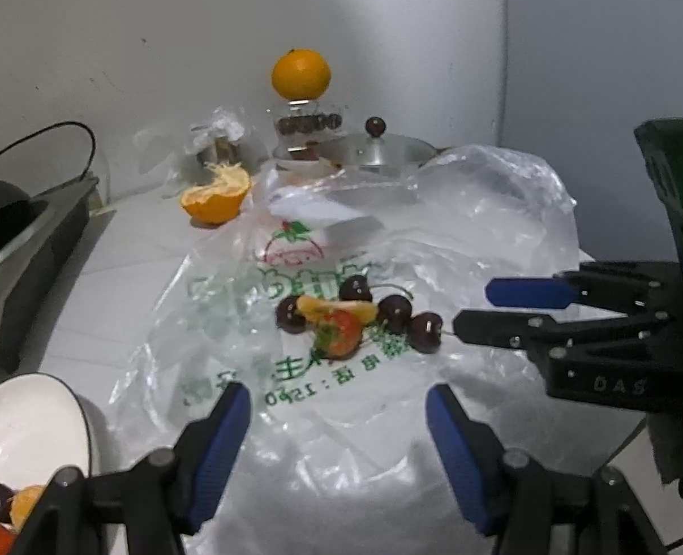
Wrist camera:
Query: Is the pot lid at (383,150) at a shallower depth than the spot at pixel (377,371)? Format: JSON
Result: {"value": false}
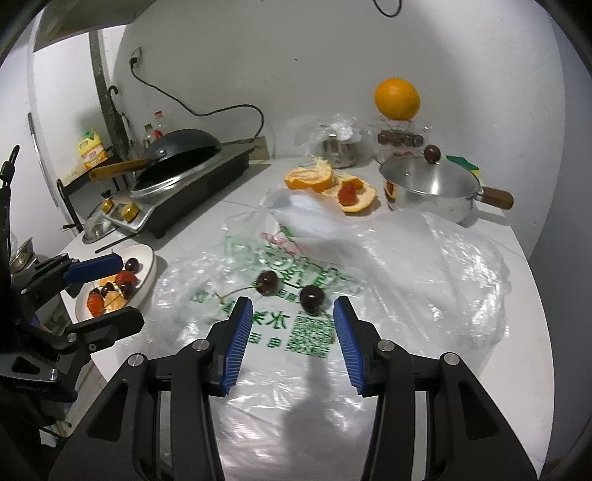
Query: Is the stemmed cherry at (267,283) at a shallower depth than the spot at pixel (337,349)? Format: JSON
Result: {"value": false}
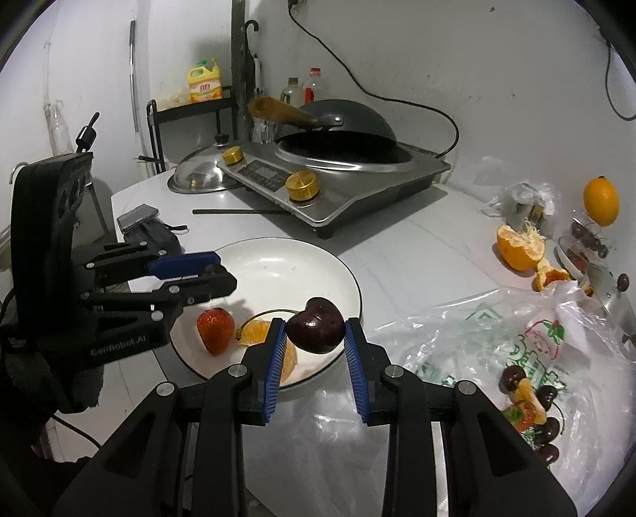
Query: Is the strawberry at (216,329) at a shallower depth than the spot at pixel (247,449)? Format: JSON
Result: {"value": false}
